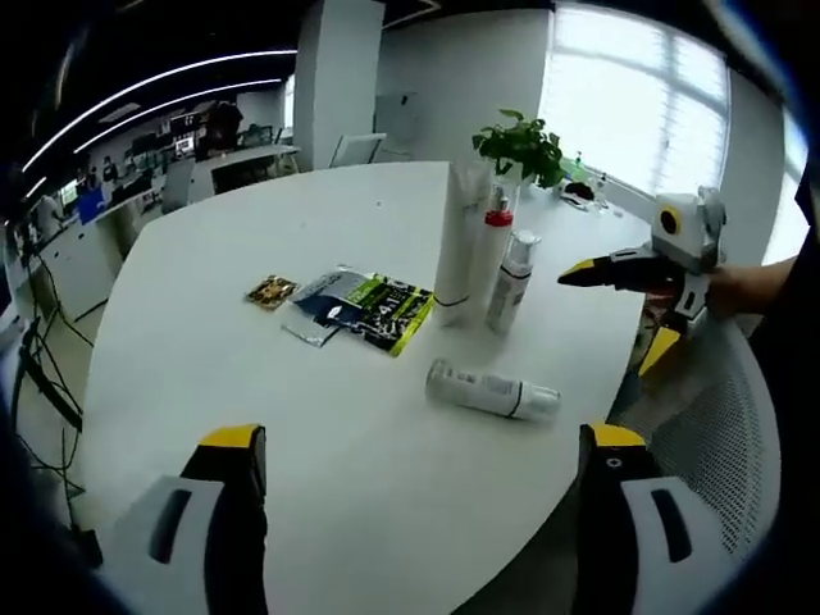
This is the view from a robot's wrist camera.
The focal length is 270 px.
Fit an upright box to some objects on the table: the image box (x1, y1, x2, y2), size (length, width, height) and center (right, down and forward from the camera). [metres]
1. white cylindrical bottle: [425, 359, 561, 422]; [0.125, 0.025, 0.030]; [0.075, 0.082, 0.225] m

